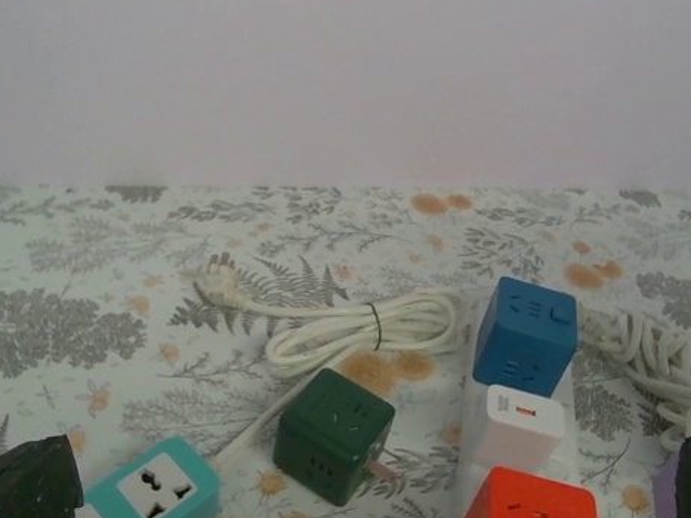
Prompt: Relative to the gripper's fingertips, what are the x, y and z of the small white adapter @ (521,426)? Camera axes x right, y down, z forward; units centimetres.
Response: [9.6, 8.0, 29.5]

